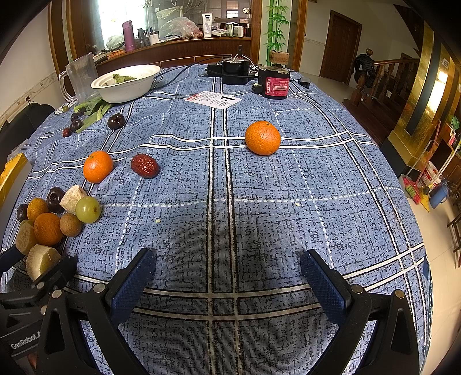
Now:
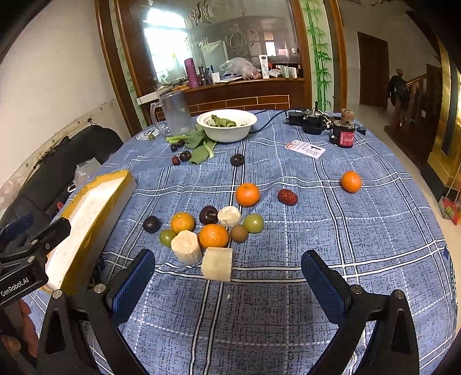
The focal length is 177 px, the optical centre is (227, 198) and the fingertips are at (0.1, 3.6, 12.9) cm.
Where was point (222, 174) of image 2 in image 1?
[95, 141]
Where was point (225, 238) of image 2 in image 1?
[50, 231]
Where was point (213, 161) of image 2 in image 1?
[93, 127]
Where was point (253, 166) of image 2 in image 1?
[133, 127]
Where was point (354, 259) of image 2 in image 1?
[236, 285]
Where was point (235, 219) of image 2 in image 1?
[73, 203]
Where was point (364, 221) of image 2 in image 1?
[275, 207]
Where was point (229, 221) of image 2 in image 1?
[67, 206]
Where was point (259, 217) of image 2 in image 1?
[91, 201]
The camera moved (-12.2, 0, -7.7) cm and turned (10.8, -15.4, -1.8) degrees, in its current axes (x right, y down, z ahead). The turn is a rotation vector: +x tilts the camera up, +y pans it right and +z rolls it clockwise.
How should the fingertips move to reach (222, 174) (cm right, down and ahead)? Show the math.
Match in image 1: (95, 141)
Lens distortion: too large to triangulate
Depth ≈ 33.4 cm
Right of the camera ≈ -1.0 cm
Down from the camera ≈ -4.7 cm
From the fingertips = (right, down, depth) − fingertips = (-1.0, -4.7, 33.4) − (0.1, 3.6, 12.9) = (-1.1, -8.3, 20.5) cm
Between the fingers? no
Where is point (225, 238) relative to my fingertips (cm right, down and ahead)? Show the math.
Match in image 1: (50, 231)
Lens distortion: too large to triangulate
Depth ≈ 20.2 cm
Right of the camera = (x − centre x) × depth / focal length = (225 − 227) × 20.2 / 177 = -0.2 cm
Down from the camera = (y − centre y) × depth / focal length = (238 − 198) × 20.2 / 177 = 4.6 cm
From the fingertips = (right, down, depth) − fingertips = (-0.2, 4.6, 20.2) − (0.1, 3.6, 12.9) = (-0.3, 1.0, 7.3) cm
Between the fingers? no
